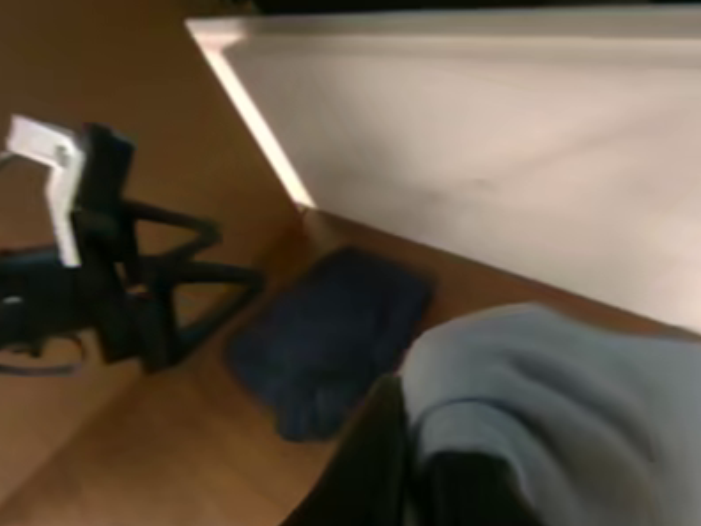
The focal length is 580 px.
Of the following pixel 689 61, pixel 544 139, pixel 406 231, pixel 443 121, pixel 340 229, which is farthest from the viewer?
pixel 340 229

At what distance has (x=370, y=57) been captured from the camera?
732mm

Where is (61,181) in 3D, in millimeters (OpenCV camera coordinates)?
(-159, -45, 339)

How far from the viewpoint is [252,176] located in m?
1.10

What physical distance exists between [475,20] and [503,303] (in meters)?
0.41

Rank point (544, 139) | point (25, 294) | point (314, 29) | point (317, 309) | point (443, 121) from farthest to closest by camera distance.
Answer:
point (317, 309)
point (314, 29)
point (443, 121)
point (544, 139)
point (25, 294)

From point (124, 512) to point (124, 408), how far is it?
0.21 meters

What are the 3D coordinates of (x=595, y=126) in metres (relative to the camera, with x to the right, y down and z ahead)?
(0.246, -0.137, 0.552)

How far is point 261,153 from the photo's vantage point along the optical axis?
43.37 inches

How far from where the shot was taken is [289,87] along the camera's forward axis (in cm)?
92.6

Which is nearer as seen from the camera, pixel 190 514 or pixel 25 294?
pixel 25 294

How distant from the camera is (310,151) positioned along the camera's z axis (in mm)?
1039

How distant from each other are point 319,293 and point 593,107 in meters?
0.53

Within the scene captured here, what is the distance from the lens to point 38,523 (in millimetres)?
907

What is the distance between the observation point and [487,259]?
887 mm

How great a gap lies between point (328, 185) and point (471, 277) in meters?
0.35

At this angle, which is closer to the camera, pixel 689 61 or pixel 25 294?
pixel 25 294

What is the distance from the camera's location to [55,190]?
34.2 centimetres

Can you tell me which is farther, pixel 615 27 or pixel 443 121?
pixel 443 121

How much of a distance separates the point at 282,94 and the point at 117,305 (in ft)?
2.25

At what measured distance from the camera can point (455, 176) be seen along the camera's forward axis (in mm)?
786

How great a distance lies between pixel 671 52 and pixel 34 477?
1077mm

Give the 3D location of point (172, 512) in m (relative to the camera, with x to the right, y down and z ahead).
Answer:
(-0.242, 0.344, 0.816)
